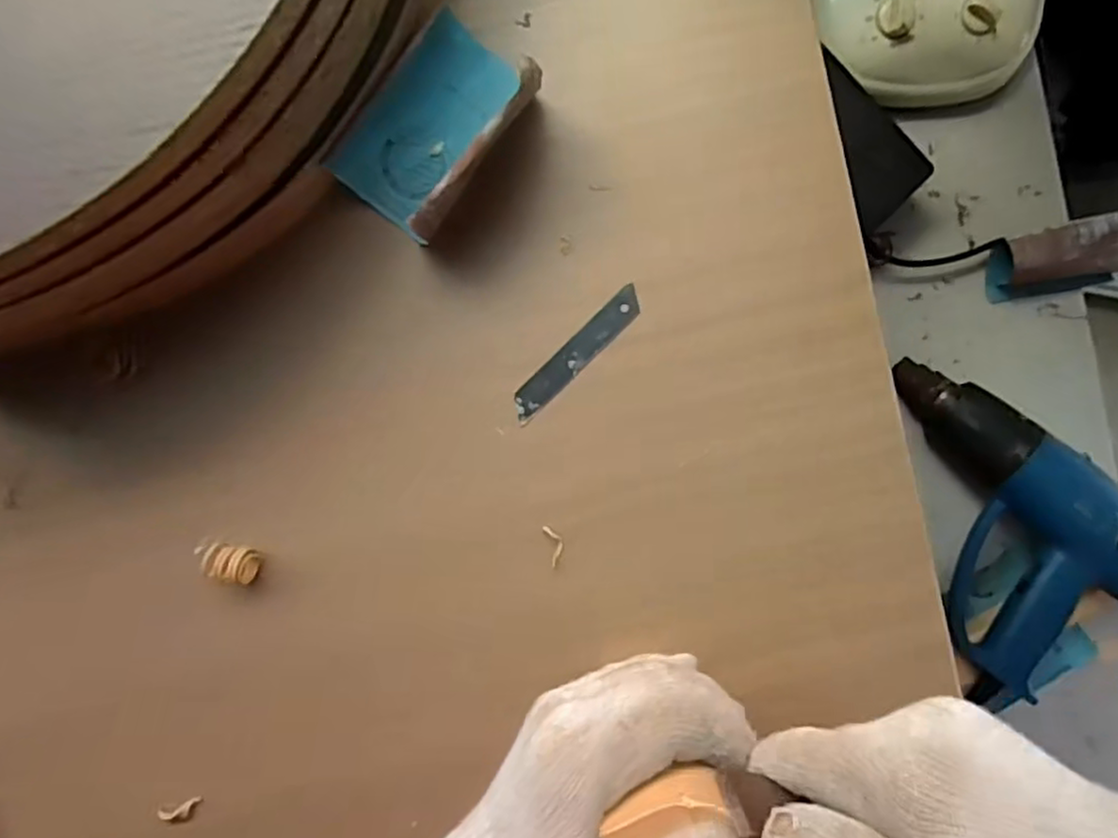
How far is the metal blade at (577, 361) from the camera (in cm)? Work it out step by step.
Edges: (517, 413), (637, 295)
Actual size ≈ 10.0 cm
Size in pixels = sqrt((637 - 517)^2 + (413 - 295)^2) = 168 px
Focal length ≈ 680 px
Distance = focal length * actual size / size in pixels = 680 * 10.0 / 168 = 40.5 cm
